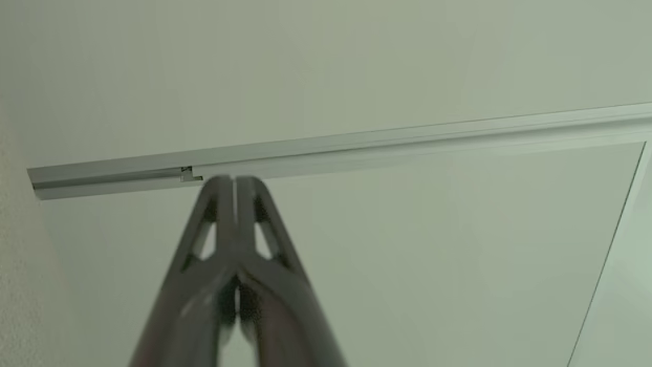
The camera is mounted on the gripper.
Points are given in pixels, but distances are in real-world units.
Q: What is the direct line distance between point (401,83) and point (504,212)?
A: Roughly 26.0 cm.
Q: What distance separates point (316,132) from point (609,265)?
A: Roughly 52.6 cm.
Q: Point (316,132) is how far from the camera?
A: Roughly 63.1 cm.
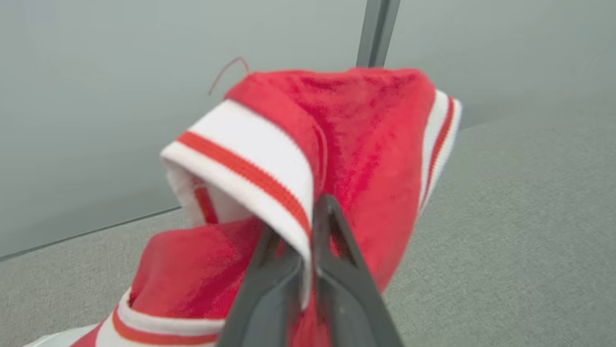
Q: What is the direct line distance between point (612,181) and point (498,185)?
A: Roughly 16.3 cm.
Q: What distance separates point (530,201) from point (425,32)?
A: Roughly 36.0 cm.
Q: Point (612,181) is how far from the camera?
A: Roughly 50.5 cm.
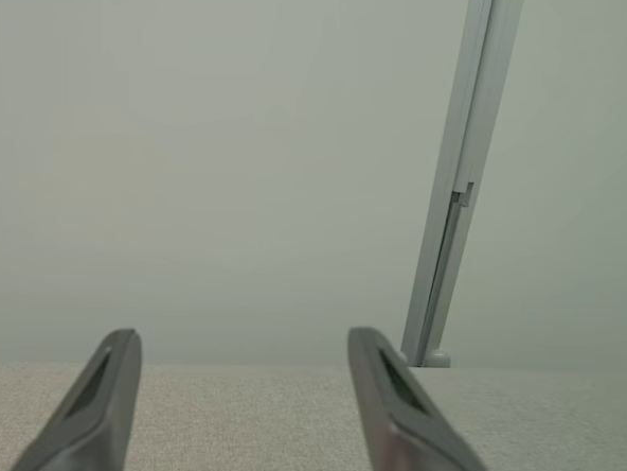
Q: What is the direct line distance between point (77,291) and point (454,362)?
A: Roughly 55.9 cm.
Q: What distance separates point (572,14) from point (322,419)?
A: Roughly 58.8 cm.
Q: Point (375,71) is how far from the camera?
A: Roughly 65.4 cm.
